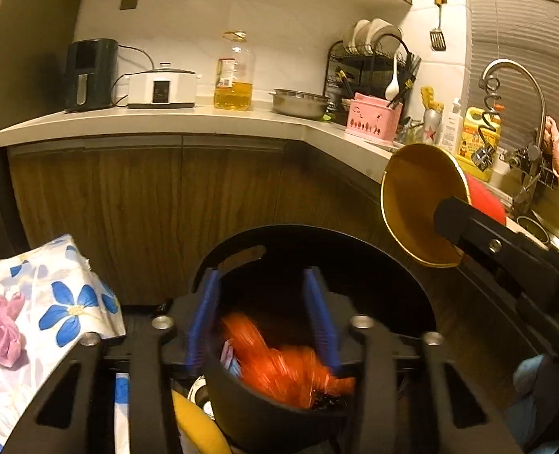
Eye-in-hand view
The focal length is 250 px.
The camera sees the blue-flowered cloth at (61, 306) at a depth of 197 mm.
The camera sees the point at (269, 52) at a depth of 996 mm.
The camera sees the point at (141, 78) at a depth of 649 mm.
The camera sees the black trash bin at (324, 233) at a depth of 304 mm.
